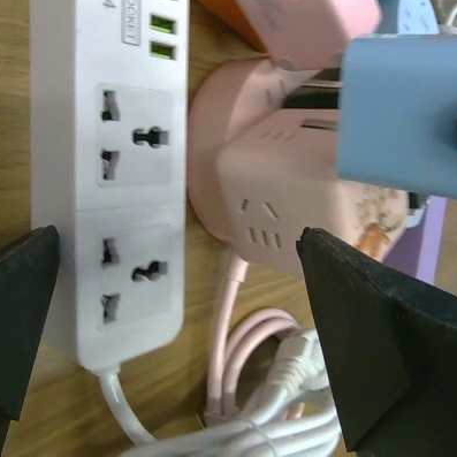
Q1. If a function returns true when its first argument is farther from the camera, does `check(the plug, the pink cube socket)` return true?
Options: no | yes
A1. no

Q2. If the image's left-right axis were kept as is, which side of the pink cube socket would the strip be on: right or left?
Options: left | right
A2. left

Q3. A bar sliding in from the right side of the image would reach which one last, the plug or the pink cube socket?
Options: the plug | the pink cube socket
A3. the pink cube socket

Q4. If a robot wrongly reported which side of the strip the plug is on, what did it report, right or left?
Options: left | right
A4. left

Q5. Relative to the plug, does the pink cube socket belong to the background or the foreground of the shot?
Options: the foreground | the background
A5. the background

